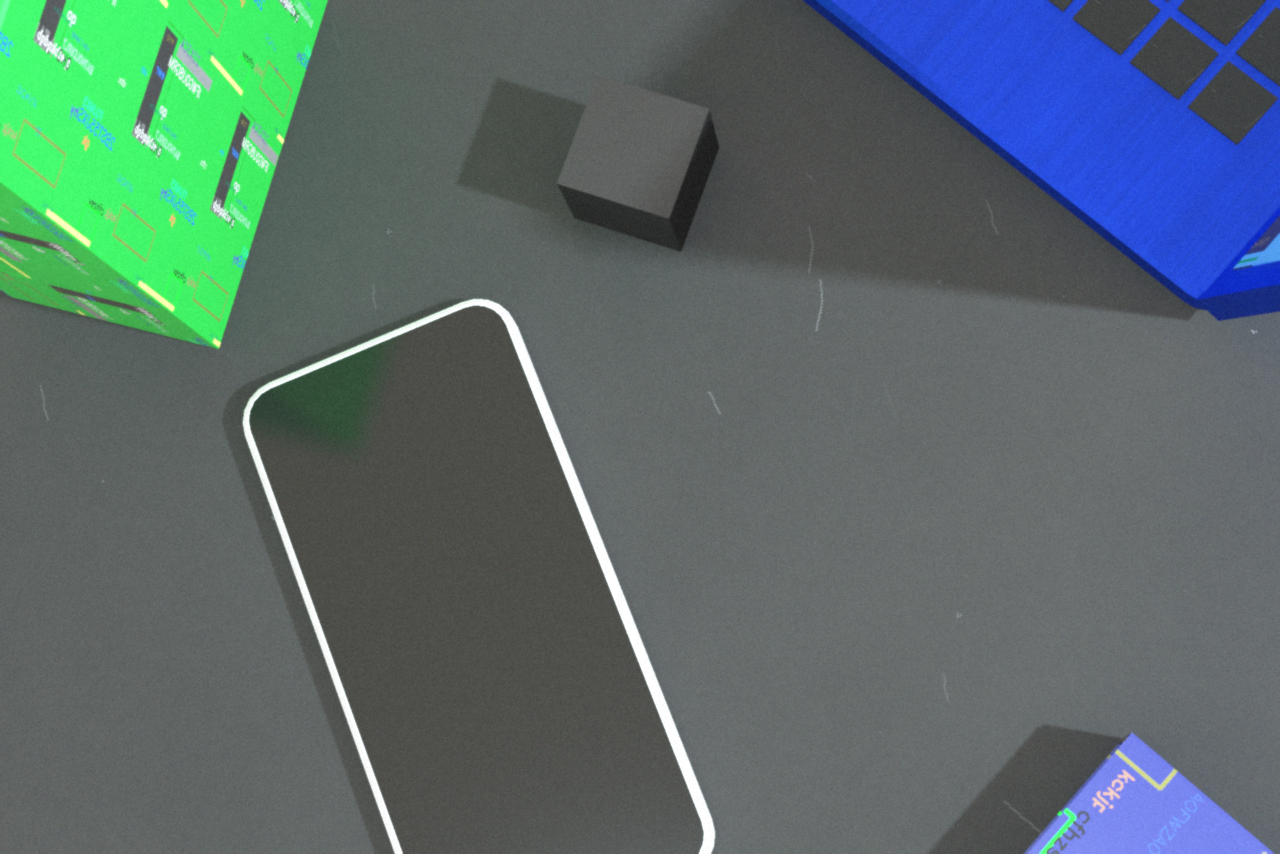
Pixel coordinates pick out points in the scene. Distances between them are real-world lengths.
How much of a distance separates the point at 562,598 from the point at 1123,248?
6.69 inches

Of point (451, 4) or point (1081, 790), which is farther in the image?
point (451, 4)

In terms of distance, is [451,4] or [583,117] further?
[451,4]

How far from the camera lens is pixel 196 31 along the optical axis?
534 millimetres

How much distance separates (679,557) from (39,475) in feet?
0.577

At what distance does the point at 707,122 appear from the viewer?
1.866 feet

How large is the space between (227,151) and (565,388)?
0.107 m

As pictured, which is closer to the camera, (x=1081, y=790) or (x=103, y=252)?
(x=103, y=252)

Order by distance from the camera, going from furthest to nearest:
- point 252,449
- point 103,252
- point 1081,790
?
point 252,449 > point 1081,790 > point 103,252

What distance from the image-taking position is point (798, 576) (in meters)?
0.570

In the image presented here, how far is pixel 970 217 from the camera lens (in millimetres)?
583

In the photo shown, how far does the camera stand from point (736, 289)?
1.925 ft

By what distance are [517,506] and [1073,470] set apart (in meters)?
0.143

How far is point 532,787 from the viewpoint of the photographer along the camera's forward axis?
559 millimetres

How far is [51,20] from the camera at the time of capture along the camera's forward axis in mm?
461

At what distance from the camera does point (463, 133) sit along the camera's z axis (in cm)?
60.5

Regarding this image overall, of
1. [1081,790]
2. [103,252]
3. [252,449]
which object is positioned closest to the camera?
[103,252]

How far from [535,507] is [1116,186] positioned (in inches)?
6.71

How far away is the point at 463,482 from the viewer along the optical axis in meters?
0.577

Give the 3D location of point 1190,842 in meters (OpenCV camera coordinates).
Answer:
(0.130, 0.098, 0.523)

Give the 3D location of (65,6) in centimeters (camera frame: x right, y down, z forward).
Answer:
(-12.1, -8.8, 46.5)

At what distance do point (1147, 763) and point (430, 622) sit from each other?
182mm

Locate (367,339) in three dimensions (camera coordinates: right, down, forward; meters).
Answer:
(-0.073, -0.024, 0.596)
